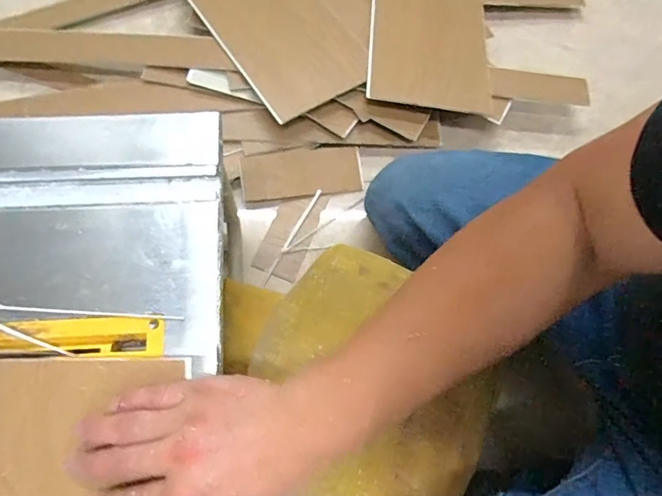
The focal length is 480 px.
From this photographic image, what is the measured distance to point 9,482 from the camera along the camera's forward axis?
0.35 meters

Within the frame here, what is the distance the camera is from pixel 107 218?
414 mm

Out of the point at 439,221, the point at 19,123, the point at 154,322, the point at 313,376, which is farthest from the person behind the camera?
the point at 439,221

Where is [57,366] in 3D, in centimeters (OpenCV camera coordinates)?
(-19.9, 8.6, 34.1)

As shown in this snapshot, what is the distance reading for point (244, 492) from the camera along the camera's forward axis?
29.4cm

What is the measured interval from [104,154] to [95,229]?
7.1 cm

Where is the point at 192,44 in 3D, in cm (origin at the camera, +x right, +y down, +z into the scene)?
(-21.5, -31.7, 74.0)

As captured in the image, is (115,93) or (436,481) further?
(115,93)

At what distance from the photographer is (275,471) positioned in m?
0.30

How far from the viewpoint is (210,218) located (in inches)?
16.49

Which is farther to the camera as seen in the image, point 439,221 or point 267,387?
point 439,221

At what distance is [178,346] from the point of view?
15.09 inches

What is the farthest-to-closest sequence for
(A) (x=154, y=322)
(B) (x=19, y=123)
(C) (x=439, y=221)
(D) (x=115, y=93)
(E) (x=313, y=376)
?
(D) (x=115, y=93) > (C) (x=439, y=221) > (B) (x=19, y=123) > (A) (x=154, y=322) > (E) (x=313, y=376)

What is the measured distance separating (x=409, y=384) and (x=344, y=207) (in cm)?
44.2

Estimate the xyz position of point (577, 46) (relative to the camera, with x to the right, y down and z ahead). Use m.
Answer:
(0.436, -0.358, 0.880)

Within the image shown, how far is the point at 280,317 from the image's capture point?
479 mm

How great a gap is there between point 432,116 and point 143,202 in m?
0.50

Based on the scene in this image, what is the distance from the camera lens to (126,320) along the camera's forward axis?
0.39 m

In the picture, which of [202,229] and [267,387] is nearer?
[267,387]

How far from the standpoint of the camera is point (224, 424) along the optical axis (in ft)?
1.01

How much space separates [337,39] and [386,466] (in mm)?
617

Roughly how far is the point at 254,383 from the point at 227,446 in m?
0.05

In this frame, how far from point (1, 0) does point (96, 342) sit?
79.7 centimetres
